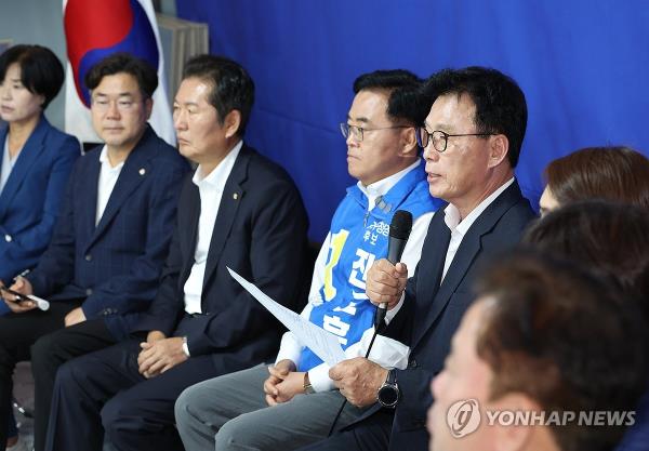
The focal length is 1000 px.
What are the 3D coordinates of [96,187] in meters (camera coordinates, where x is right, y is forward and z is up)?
(-0.82, 3.62, 0.14)

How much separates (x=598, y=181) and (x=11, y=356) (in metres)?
2.28

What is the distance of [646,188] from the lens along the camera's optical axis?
1999 millimetres

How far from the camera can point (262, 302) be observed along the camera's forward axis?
2490mm

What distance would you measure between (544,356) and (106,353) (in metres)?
2.28

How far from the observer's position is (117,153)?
365cm

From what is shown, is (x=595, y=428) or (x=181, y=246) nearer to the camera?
(x=595, y=428)

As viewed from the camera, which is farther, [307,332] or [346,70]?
[346,70]

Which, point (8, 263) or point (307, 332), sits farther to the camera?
point (8, 263)

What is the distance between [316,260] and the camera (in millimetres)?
3096

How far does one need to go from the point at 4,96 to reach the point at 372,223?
194 centimetres

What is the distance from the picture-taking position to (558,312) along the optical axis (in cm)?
117

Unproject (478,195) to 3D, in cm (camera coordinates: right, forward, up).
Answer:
(38, 248, 8)

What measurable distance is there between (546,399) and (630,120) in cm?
159

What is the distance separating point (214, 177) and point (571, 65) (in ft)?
3.89

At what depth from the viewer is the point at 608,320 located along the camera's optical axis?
1.18m

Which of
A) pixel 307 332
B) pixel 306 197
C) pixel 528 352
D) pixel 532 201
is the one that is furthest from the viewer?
pixel 306 197

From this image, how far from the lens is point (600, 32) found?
8.75ft

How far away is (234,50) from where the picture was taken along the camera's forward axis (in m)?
4.88

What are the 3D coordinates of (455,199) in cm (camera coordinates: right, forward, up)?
(33, 249, 6)

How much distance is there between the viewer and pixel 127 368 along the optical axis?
318 centimetres

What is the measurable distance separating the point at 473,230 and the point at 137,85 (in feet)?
5.63

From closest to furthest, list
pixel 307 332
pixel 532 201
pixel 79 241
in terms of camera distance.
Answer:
pixel 307 332 → pixel 532 201 → pixel 79 241
